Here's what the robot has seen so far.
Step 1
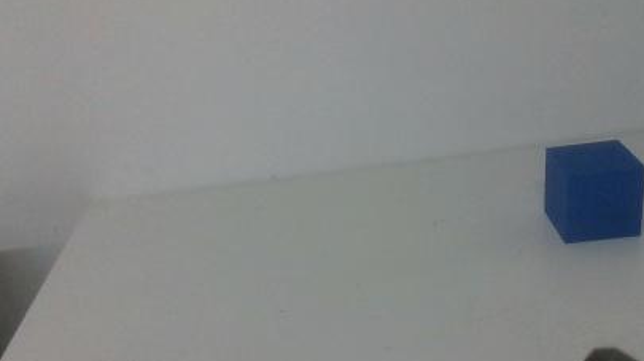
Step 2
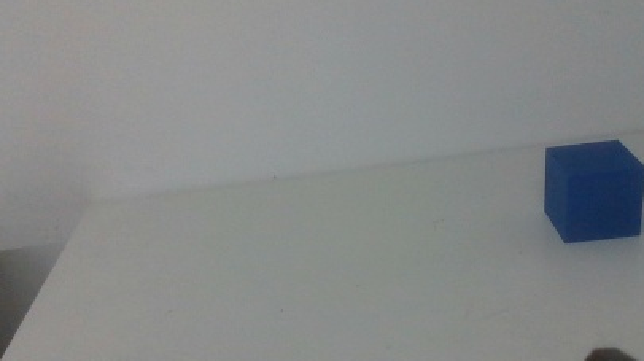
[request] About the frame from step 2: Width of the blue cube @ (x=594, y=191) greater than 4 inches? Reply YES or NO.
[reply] NO
